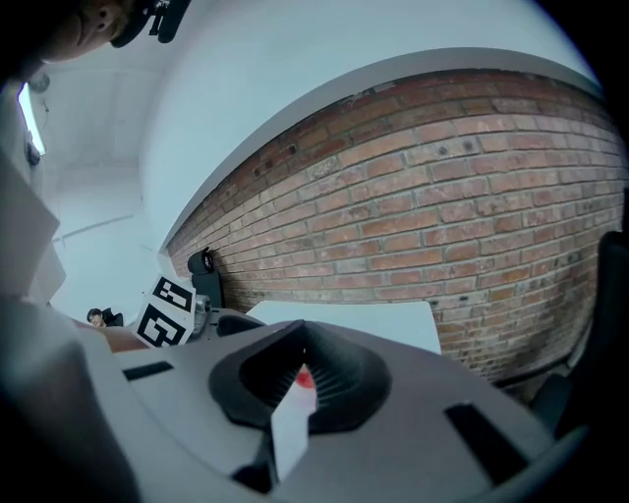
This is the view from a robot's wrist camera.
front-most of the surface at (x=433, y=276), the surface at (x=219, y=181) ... the surface at (x=433, y=276)
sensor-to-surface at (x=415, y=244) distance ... 0.388 meters
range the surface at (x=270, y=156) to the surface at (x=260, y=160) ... 0.052 meters
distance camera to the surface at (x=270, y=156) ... 0.507 meters
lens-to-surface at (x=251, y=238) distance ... 0.687 meters
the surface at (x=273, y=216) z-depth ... 0.588 meters
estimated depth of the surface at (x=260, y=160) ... 0.529 meters
